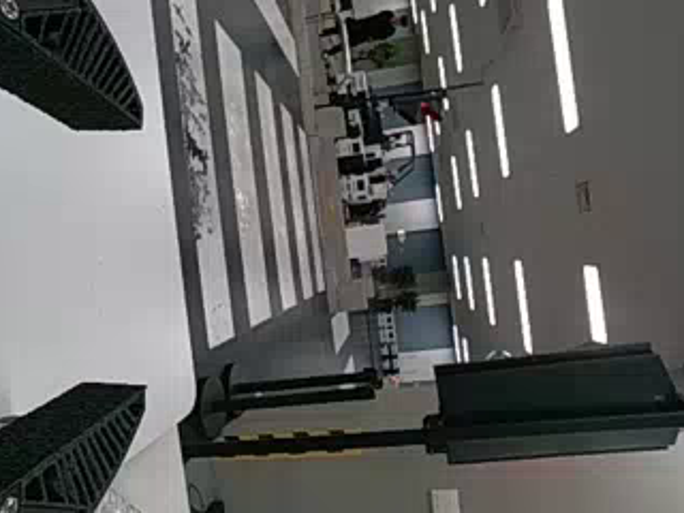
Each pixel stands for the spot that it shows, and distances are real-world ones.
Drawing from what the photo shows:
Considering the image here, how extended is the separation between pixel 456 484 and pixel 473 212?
305.13 inches

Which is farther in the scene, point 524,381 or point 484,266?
point 484,266

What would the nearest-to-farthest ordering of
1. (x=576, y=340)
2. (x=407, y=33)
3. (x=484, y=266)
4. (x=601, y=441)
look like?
(x=601, y=441), (x=576, y=340), (x=484, y=266), (x=407, y=33)

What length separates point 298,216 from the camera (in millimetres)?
5345

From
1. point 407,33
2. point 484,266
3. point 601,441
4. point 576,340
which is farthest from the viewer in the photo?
point 407,33

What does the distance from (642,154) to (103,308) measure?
344.7cm

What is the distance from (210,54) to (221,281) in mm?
1578

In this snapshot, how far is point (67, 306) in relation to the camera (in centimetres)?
46.4

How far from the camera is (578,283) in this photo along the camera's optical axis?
4.453 m

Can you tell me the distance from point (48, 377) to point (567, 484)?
237.4cm

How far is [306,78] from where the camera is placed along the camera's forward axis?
22.194 ft

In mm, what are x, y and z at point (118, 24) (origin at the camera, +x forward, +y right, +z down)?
(617, -308, -320)

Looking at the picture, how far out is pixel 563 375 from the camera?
1579mm

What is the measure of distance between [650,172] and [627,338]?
4.243 feet

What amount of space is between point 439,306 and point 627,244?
12665mm

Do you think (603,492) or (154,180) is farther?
(603,492)

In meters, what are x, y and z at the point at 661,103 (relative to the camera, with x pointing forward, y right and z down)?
(2.792, 1.863, -0.896)

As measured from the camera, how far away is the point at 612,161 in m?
3.472

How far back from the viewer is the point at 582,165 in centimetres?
402.0

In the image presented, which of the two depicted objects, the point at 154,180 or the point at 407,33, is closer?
the point at 154,180

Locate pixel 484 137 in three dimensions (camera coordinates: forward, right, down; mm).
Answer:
(7709, 2312, -1947)

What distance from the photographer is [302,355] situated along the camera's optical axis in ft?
15.717

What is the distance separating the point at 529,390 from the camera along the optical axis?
157.6cm
